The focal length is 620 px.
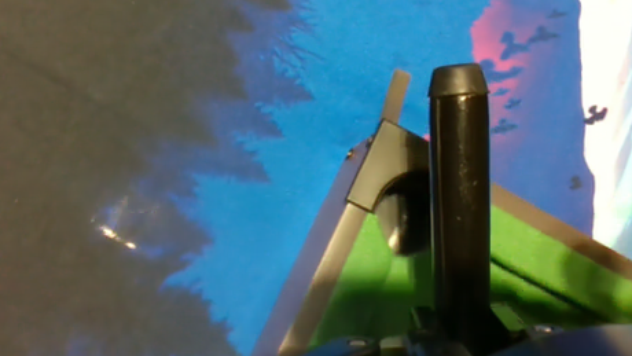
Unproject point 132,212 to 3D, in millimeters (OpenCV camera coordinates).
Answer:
(-88, 17, 306)

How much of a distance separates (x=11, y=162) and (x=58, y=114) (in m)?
0.03

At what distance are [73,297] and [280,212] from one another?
0.340ft

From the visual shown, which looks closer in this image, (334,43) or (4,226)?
(4,226)

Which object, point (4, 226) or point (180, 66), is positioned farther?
point (180, 66)

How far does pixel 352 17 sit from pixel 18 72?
167mm

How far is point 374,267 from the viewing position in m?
0.25

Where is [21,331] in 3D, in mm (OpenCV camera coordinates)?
(-133, 70, 292)

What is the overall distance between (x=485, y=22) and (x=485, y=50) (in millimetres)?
16

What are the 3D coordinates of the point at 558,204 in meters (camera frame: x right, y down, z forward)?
(0.137, 0.015, 0.345)

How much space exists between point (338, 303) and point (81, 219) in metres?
0.14

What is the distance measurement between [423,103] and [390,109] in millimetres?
30

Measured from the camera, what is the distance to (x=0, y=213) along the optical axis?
29.6 cm

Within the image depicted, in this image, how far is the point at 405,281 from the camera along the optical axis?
0.857 feet

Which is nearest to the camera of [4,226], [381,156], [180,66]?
[381,156]

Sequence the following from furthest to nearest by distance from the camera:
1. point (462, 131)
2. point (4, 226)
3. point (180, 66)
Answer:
1. point (180, 66)
2. point (4, 226)
3. point (462, 131)

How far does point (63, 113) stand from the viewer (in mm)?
306

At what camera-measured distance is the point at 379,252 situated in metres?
0.25

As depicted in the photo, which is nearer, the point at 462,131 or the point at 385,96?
the point at 462,131

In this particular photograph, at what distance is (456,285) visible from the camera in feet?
0.52

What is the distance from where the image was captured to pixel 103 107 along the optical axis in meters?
0.31

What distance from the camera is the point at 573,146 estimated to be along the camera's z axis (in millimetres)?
350

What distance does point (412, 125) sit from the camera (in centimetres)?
33.5
